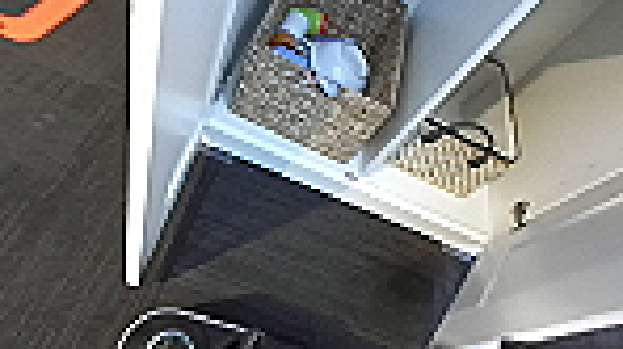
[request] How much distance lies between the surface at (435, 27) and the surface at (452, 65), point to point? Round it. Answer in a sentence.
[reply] I get 0.21 m.
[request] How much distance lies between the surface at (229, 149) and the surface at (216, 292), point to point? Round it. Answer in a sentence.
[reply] I get 0.34 m.
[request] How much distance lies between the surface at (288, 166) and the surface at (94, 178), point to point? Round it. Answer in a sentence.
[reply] I get 0.41 m.
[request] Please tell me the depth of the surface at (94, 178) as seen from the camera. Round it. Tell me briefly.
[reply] Around 0.72 m.
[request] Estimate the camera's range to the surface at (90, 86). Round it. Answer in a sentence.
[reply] The camera is 0.82 m from the surface at (90, 86).
